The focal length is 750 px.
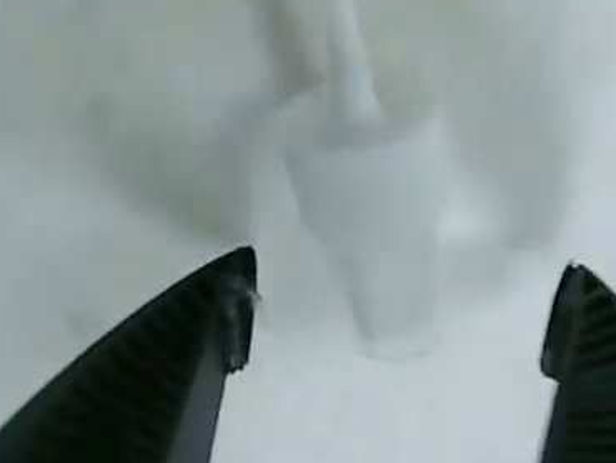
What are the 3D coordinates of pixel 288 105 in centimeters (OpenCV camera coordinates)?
(-0.3, -2.2, 13.1)

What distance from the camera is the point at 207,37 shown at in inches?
4.98

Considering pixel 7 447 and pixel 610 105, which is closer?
pixel 7 447

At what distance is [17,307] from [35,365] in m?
0.014

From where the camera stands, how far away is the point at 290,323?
0.496ft

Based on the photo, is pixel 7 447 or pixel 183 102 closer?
pixel 7 447

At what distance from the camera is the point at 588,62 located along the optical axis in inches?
5.06

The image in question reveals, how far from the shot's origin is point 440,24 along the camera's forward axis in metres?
0.126

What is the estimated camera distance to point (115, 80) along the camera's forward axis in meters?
0.130

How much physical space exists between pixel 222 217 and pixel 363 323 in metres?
0.036

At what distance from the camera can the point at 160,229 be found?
0.142m

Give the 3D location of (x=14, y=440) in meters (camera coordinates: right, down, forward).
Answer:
(-0.035, 0.025, 0.091)

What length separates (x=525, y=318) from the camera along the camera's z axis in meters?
0.151

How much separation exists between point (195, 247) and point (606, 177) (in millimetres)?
78

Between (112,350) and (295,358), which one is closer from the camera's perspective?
(112,350)

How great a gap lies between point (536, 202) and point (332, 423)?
0.064 meters

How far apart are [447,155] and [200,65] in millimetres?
47

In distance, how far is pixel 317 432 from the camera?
163 mm

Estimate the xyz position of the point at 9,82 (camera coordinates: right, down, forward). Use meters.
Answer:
(-0.052, -0.026, 0.130)

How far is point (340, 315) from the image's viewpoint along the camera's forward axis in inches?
5.92

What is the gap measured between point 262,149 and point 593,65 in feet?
0.196
